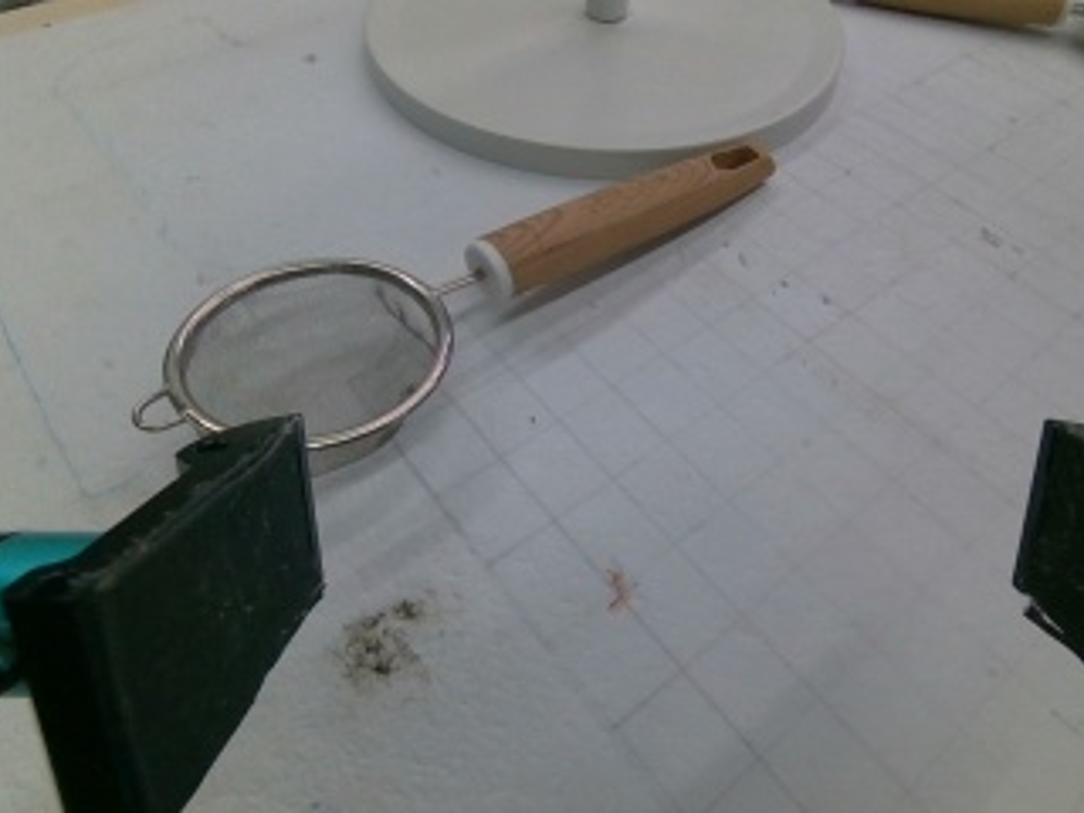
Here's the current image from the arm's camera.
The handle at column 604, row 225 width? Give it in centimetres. 2.0
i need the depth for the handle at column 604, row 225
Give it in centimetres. 22.4
